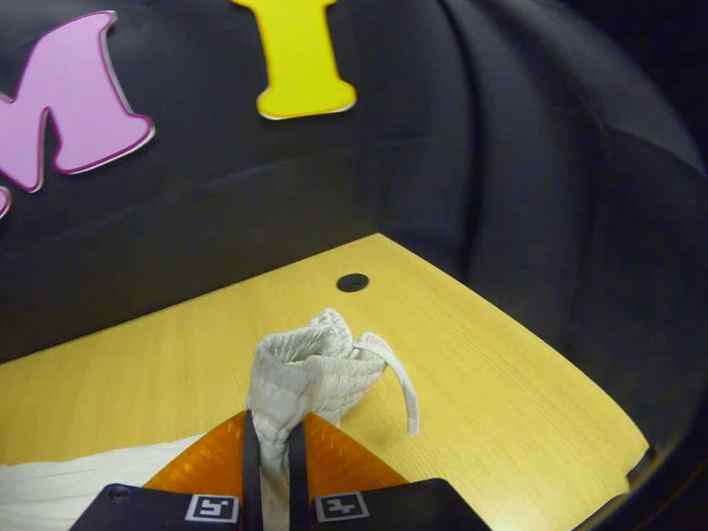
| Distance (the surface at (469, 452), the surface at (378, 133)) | 55.6cm. |
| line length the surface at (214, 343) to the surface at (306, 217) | 30.1cm. |
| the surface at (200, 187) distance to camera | 40.9cm. |
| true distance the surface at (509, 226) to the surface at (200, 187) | 60.7cm. |
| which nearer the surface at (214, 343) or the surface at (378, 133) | The surface at (214, 343). |
